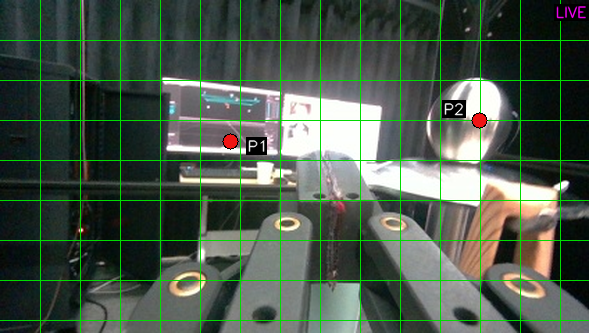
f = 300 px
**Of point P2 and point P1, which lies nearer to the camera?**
Point P2

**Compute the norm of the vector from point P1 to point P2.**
1.45 metres

